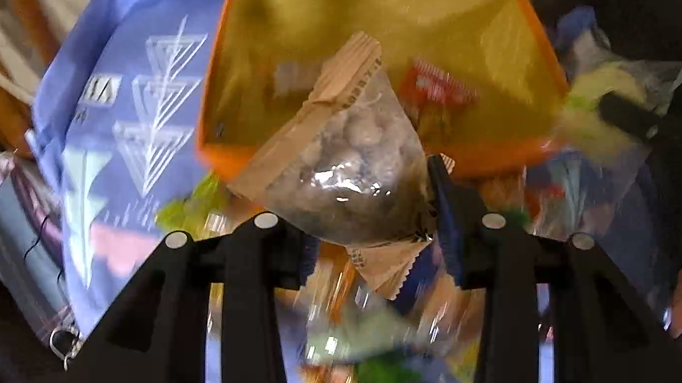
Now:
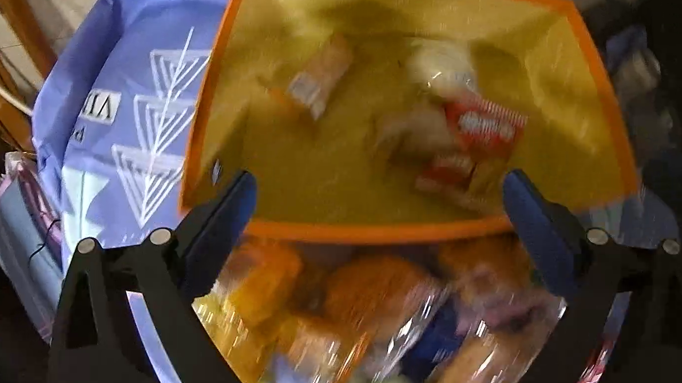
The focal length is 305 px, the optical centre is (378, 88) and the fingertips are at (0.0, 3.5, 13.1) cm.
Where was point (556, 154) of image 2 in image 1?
[510, 117]
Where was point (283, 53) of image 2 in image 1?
[269, 33]
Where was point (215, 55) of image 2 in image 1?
[218, 34]
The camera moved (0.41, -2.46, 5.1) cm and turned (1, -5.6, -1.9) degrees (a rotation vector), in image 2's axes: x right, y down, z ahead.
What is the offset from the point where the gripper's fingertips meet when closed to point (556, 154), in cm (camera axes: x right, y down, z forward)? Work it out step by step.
In image 1: (510, 117)
Lens distortion: too large to triangulate
Depth by eye ≈ 29.0 cm
Right of the camera ≈ 19.7 cm
Down from the camera ≈ 7.3 cm
Offset = (right, down, depth) - fingertips = (19.7, 7.3, 29.0) - (0.0, 3.5, 13.1) = (19.7, 3.8, 15.9) cm
Between the fingers? no
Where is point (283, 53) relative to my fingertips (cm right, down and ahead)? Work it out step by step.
In image 1: (269, 33)
Lens distortion: too large to triangulate
Depth by eye ≈ 31.0 cm
Right of the camera ≈ -10.1 cm
Down from the camera ≈ -3.8 cm
Offset = (right, down, depth) - fingertips = (-10.1, -3.8, 31.0) - (0.0, 3.5, 13.1) = (-10.1, -7.3, 17.9) cm
Between the fingers? no
